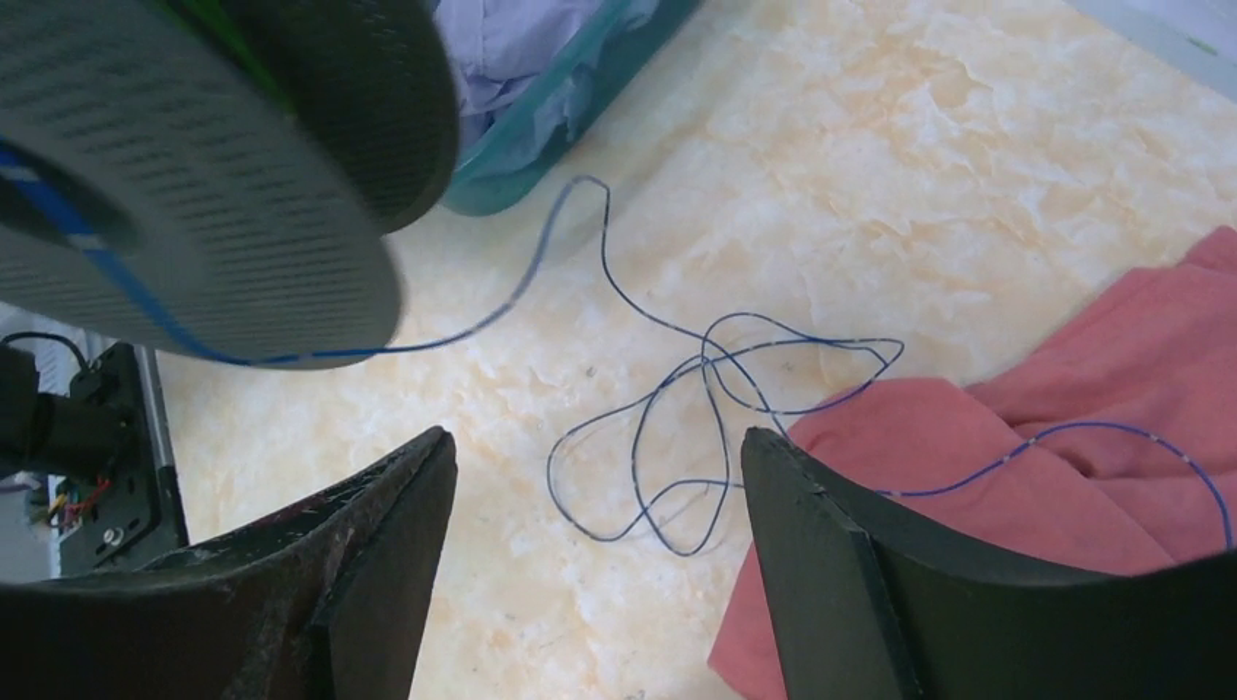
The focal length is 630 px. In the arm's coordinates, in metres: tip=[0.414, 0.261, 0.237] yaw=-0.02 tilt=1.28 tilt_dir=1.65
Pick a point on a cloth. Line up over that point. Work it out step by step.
Cloth: pixel (1097, 503)
Going straight down, the gripper lands at: (738, 541)
Error right in the picture ≈ 0.150 m
Error up in the picture ≈ 0.002 m
Picture right, in the arm's axes = (cos(yaw), sin(yaw)) = (cos(-0.02), sin(-0.02)) = (1.000, -0.020)
Picture up, in the arm's axes = (-sin(yaw), cos(yaw)) = (0.020, 1.000)
Move = error right × picture right + error up × picture up = 0.150 × (1.000, -0.020) + 0.002 × (0.020, 1.000) = (0.150, -0.001) m
Goal = tip + move = (0.414, 0.261) + (0.150, -0.001) = (0.564, 0.260) m
Distance to move = √(0.150² + (-0.001)²) = 0.150 m
Lined up already (within 0.02 m)? 0.150 ≥ 0.02, so no
